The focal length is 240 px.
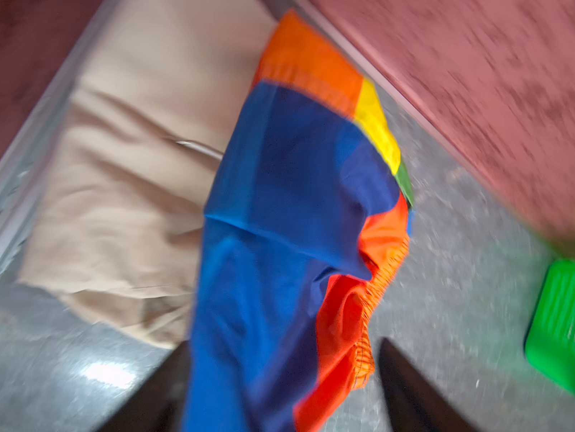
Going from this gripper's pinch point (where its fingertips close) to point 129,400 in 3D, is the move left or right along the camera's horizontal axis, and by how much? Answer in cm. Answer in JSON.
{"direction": "left", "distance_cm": 4.1}

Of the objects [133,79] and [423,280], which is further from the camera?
[423,280]

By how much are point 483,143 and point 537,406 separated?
52.8cm

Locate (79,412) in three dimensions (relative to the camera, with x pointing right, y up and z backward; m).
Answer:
(-0.196, -0.172, -0.226)

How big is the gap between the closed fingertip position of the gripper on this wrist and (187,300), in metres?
0.173

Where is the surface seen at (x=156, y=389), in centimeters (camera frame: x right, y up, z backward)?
(-3.8, -4.7, -7.0)

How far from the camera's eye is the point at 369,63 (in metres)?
0.328

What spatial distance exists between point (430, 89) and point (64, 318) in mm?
490

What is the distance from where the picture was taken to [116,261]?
0.200 m

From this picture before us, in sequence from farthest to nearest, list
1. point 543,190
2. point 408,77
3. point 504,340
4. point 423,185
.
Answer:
point 504,340 > point 543,190 > point 423,185 > point 408,77

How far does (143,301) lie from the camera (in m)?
0.219

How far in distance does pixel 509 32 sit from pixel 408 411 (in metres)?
0.330

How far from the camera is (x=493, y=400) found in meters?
0.452

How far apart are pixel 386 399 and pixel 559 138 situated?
0.407 m

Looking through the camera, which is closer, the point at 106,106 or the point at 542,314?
the point at 106,106

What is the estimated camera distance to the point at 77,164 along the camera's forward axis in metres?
0.188

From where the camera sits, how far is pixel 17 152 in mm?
237

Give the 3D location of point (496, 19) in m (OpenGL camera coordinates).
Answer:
(0.200, 0.176, -0.234)

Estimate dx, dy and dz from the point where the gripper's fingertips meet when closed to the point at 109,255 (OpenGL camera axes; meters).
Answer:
(-0.145, 0.020, -0.103)

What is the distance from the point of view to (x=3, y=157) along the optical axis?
232mm

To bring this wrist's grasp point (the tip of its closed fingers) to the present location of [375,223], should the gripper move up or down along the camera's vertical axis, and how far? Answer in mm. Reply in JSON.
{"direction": "up", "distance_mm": 45}

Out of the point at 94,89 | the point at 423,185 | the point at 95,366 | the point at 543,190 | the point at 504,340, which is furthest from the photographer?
the point at 504,340

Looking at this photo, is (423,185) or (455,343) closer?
(423,185)

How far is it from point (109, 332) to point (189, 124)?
7.89 inches

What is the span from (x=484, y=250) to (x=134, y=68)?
1.789 feet

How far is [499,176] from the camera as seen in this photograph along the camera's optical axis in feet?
1.383

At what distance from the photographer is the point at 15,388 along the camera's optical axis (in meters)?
0.209
